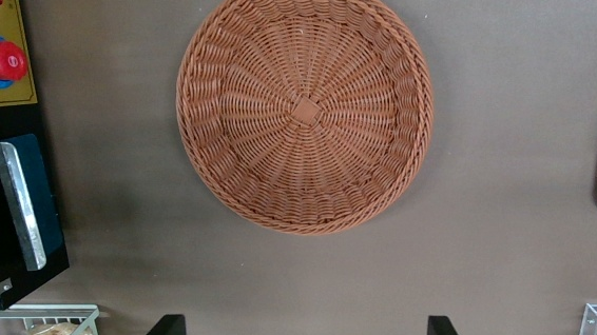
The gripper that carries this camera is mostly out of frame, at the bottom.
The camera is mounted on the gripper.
Query: What move do the gripper fingers need, in their own frame, to reach the round reddish-brown wicker basket at (306, 103)?
Options: left 2.7 cm, then up 10.1 cm, then forward 36.0 cm | right 2.7 cm, then up 10.1 cm, then forward 36.0 cm | left 2.7 cm, then down 10.1 cm, then forward 36.0 cm | right 2.7 cm, then down 10.1 cm, then forward 36.0 cm
Result: left 2.7 cm, then up 10.1 cm, then forward 36.0 cm
